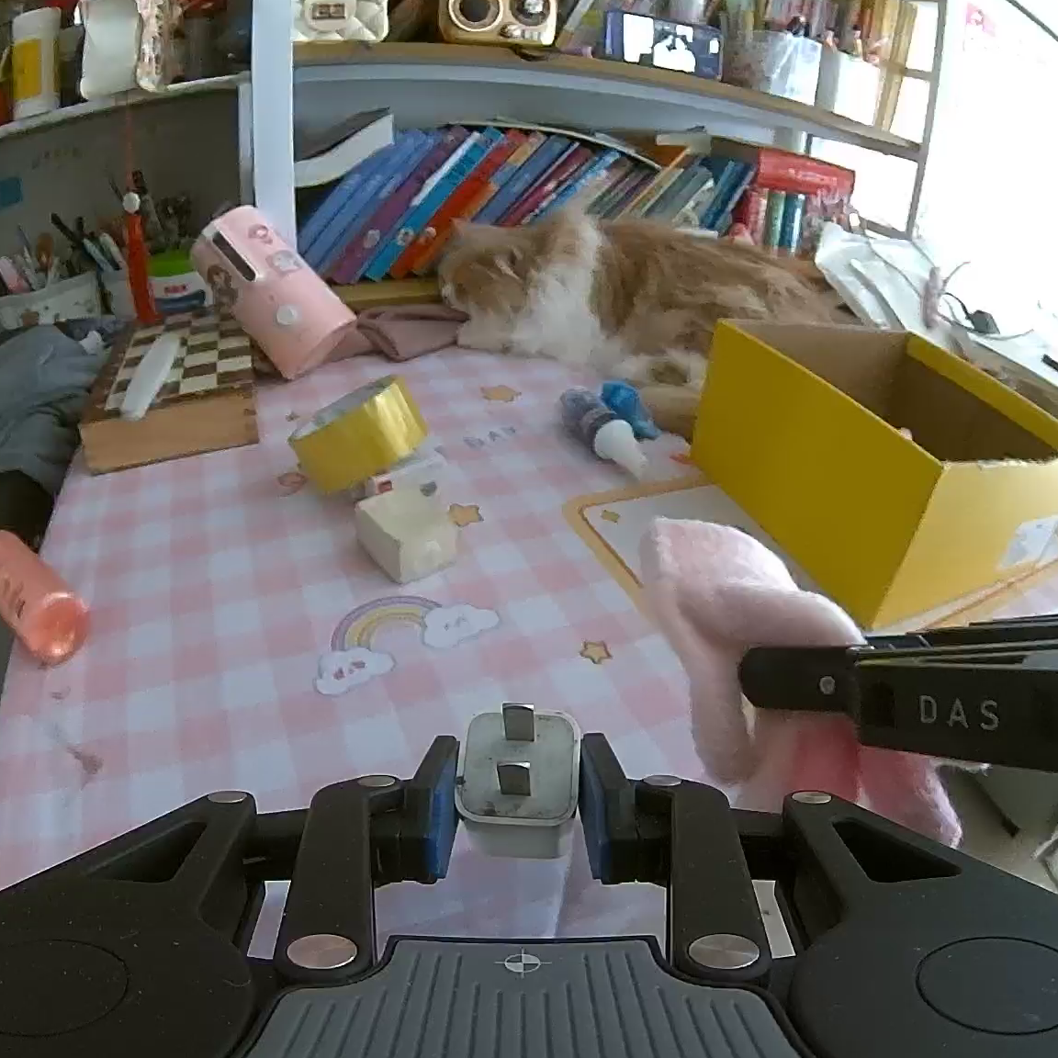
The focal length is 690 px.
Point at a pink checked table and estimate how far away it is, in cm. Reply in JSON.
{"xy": [230, 595], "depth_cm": 36.9}
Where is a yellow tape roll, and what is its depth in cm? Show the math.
Pixel: (358, 434)
Edges: (303, 471), (415, 404)
Span in pixels = √((415 - 303)² + (471 - 404)²) = 131 px
Physical span ≈ 8.4 cm
Depth = focal length × physical span / span in pixels = 690 × 8.4 / 131 = 44.2 cm
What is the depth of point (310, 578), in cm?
38.7
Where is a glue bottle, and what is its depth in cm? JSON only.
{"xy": [602, 430], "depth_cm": 50.0}
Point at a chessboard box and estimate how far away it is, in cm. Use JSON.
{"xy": [174, 393], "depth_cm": 47.4}
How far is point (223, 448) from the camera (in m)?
0.498
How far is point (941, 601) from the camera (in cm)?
40.3
